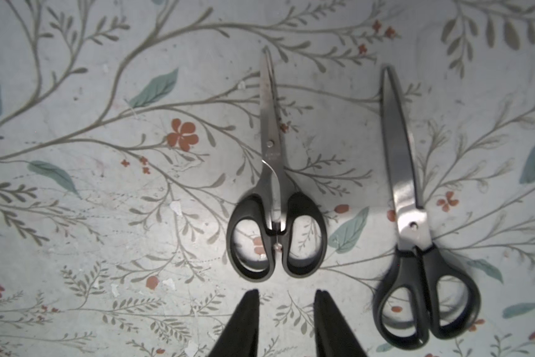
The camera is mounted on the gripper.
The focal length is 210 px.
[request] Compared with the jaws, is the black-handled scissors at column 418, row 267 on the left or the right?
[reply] right
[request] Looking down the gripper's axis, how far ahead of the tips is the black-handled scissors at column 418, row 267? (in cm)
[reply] 3.0 cm
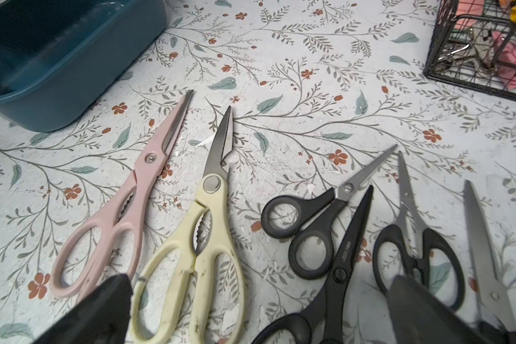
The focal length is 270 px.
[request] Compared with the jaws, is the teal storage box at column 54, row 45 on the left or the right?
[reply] left
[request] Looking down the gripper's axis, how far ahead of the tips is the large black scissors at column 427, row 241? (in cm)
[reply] 8.6 cm
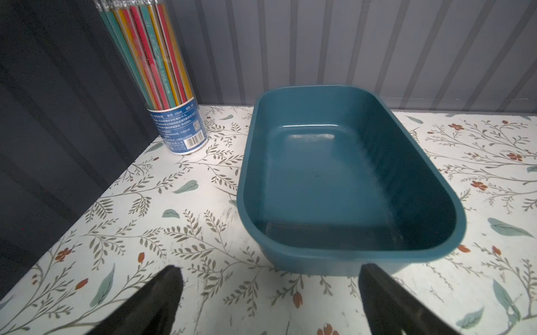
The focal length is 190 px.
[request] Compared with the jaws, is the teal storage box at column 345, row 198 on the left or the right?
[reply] right
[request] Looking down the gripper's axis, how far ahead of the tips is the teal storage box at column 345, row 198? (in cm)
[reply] 12.0 cm
